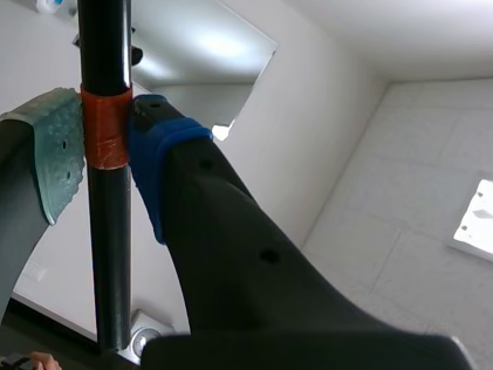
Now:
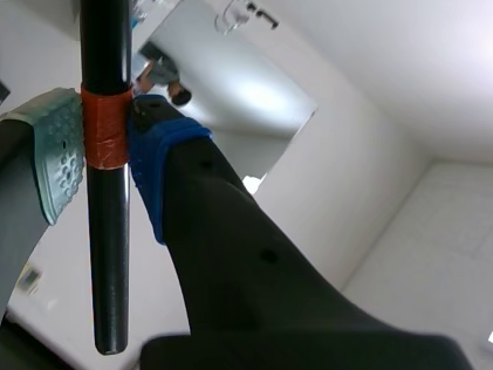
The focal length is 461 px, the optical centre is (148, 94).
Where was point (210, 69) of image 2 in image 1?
[168, 21]
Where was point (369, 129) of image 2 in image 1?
[328, 61]
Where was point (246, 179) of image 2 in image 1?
[216, 130]
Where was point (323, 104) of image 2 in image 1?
[282, 43]
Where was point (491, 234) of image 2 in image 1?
[448, 144]
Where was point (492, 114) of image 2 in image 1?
[441, 31]
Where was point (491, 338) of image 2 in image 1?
[455, 237]
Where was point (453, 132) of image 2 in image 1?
[407, 54]
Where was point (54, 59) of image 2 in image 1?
[7, 29]
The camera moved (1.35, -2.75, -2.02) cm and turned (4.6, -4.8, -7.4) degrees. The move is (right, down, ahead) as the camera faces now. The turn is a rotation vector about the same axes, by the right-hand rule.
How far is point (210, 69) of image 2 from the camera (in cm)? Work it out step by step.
Match in image 1: (168, 21)
Lens distortion: small
Corrected for the turn = (168, 21) rotated by (-4.6, 4.8, 7.4) degrees = (213, 64)
Disparity in y = 64 - 69 = -5 px, too small to triangulate
Depth by eye ≈ 233.8 cm
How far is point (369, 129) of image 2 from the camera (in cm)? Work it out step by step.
Match in image 1: (328, 61)
Lens distortion: small
Corrected for the turn = (328, 61) rotated by (-4.6, 4.8, 7.4) degrees = (374, 124)
Disparity in x = 374 - 369 = 5 px, too small to triangulate
Depth by eye ≈ 242.8 cm
